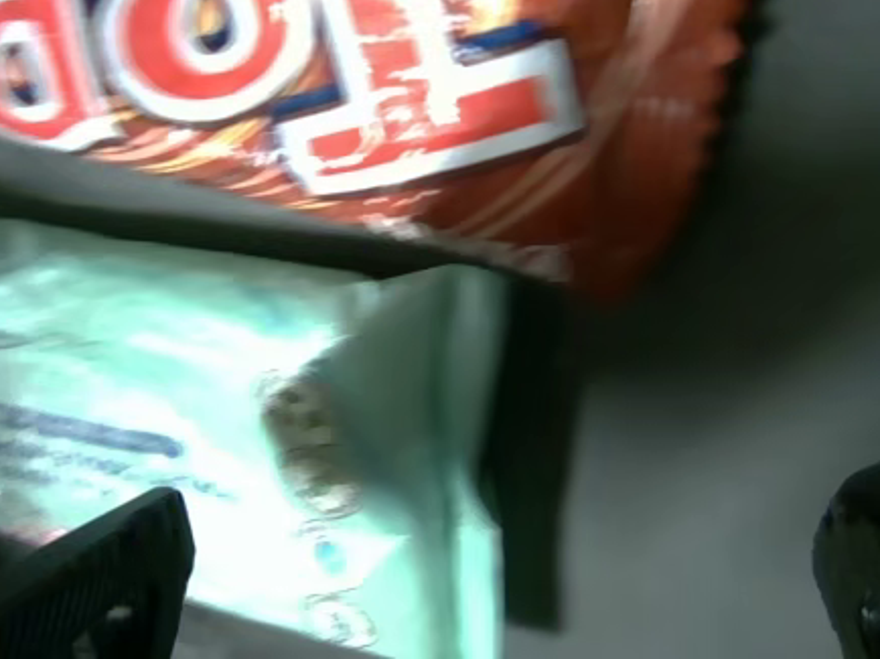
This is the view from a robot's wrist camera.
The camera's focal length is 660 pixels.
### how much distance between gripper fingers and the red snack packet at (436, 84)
6 centimeters

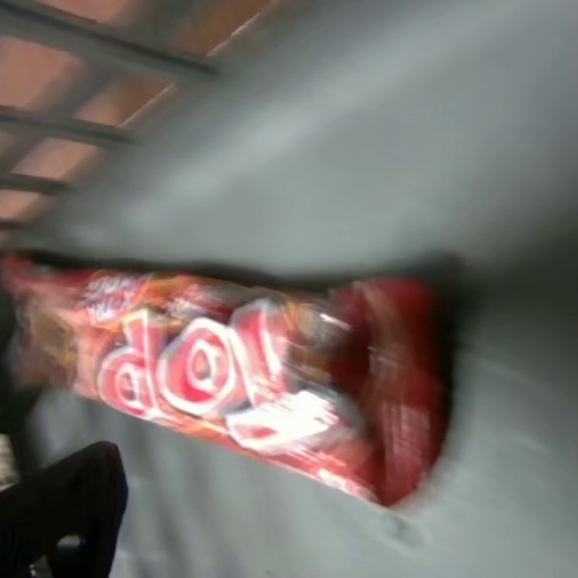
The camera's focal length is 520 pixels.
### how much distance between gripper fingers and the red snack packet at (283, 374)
3 centimeters

